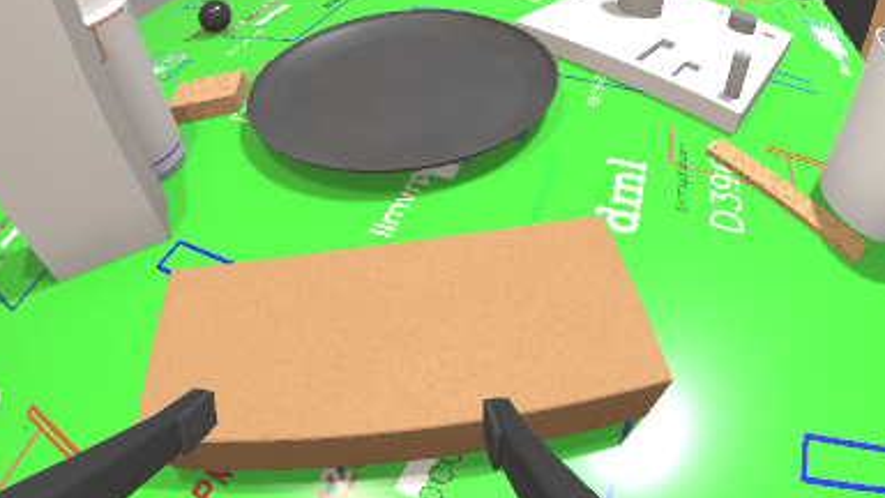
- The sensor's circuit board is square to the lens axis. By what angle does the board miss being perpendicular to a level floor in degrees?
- 49°
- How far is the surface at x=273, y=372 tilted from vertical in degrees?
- 90°
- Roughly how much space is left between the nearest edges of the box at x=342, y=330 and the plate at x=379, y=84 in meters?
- 0.07 meters
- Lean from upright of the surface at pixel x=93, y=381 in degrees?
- 90°
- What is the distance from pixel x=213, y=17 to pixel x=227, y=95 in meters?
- 0.19 meters
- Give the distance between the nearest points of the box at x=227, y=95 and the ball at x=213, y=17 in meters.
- 0.14 meters
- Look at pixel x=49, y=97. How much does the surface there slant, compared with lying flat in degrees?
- 90°
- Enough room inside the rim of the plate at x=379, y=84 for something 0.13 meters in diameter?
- yes
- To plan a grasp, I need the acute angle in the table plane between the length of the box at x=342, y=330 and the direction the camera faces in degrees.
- 86°
